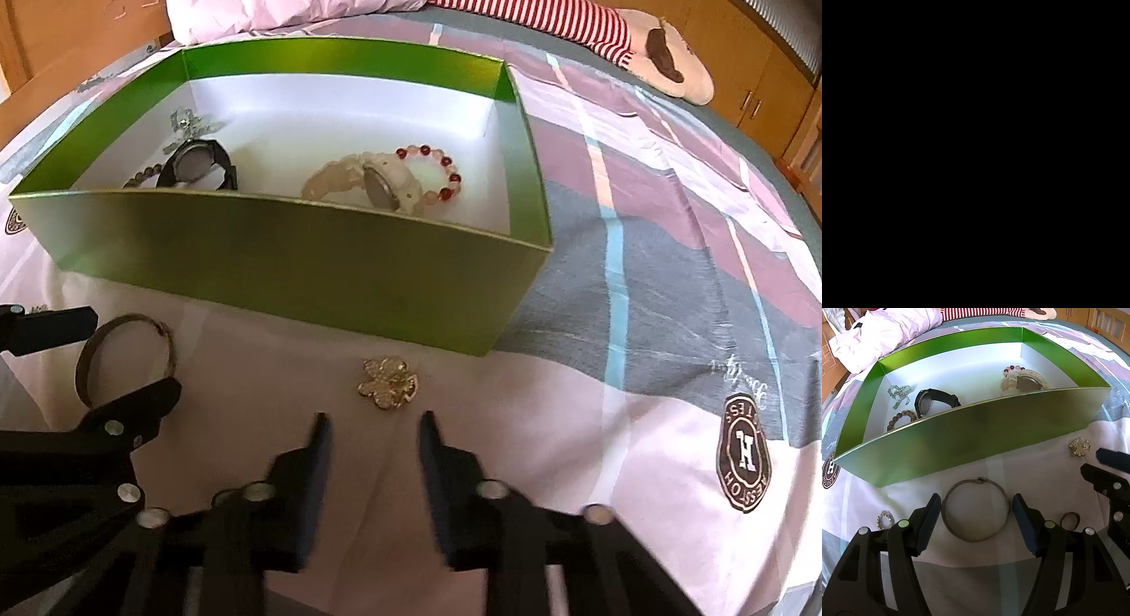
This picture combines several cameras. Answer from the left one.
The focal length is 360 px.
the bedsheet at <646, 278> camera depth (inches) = 7.4
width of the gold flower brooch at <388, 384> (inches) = 1.0
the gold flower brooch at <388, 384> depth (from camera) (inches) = 5.8
